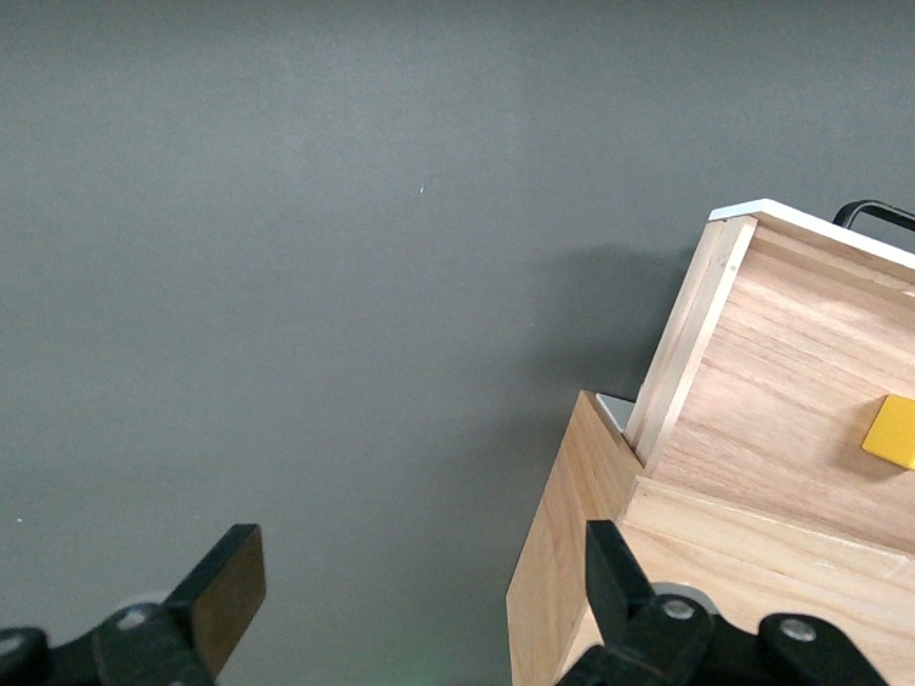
(1) What distance lies between the block and the tips of the gripper, in cm? Roughly is fine. Tell me briefly.
Solution: Straight-line range from the fingertips to the block: 44 centimeters.
